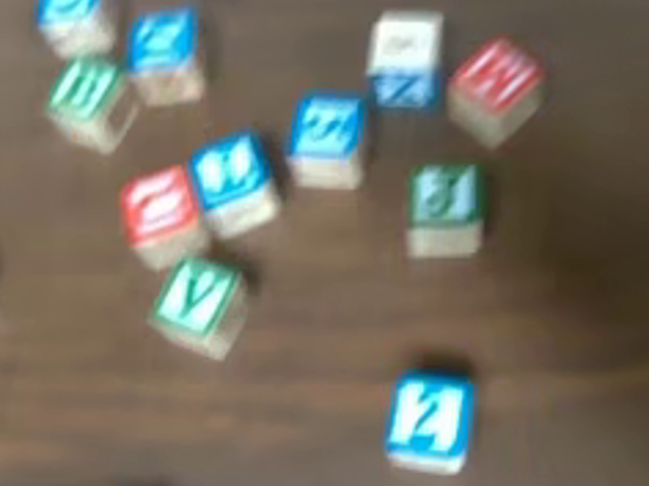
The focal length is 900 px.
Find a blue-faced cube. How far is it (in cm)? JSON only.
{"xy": [229, 168], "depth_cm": 40.7}
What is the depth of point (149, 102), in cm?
46.3
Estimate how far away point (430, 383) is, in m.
0.359
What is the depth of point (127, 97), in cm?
44.7
